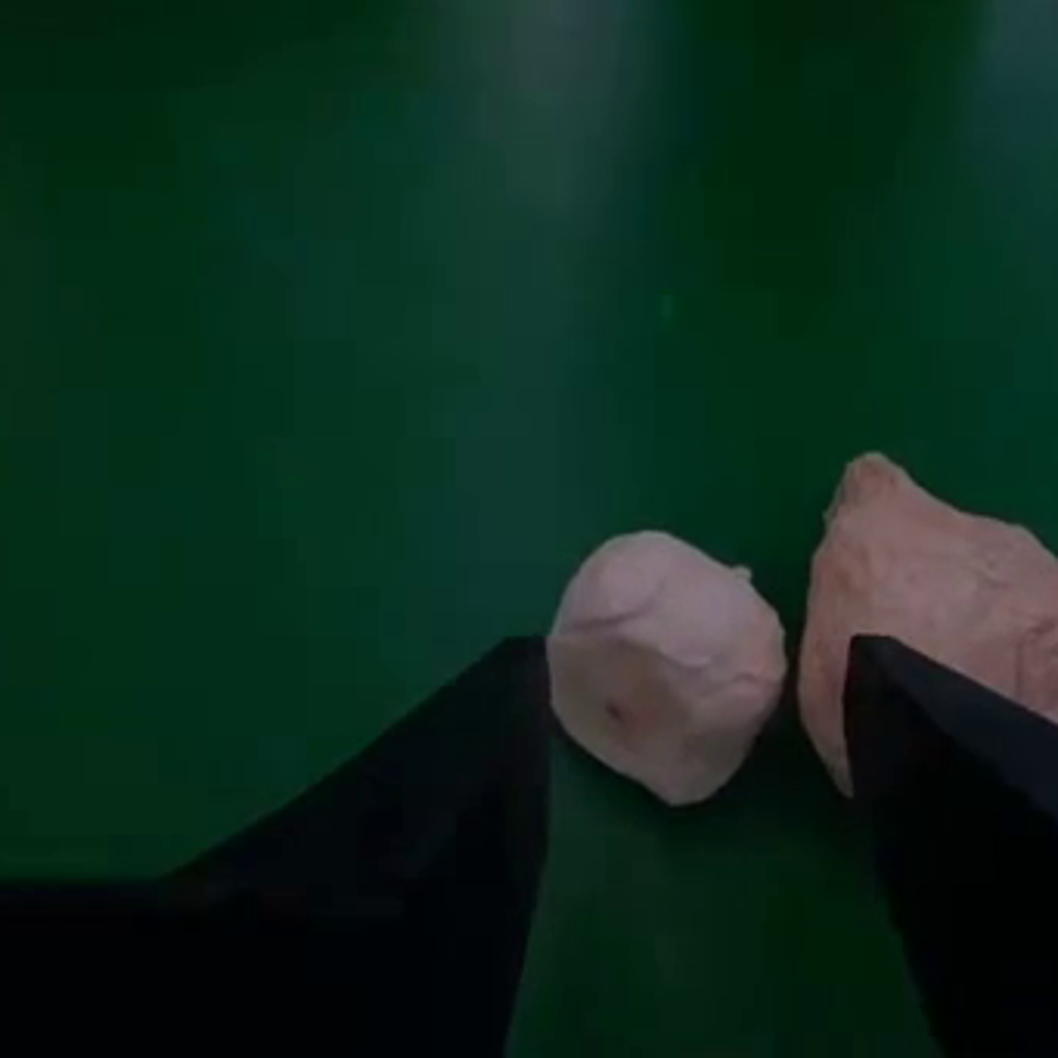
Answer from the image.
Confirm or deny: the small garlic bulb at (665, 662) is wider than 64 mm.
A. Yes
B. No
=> B
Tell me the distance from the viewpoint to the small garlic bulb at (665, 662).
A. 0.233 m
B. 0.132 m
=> B
